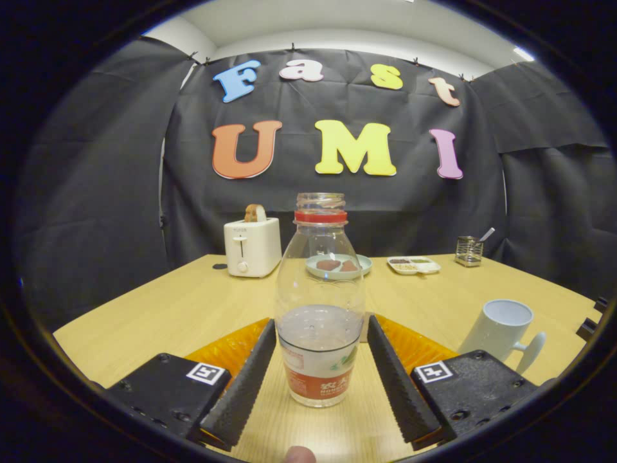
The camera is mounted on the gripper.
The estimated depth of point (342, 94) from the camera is 83.2 cm.
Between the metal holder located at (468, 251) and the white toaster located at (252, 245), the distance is 69.0 cm.
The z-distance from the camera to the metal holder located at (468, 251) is 56.4 cm.
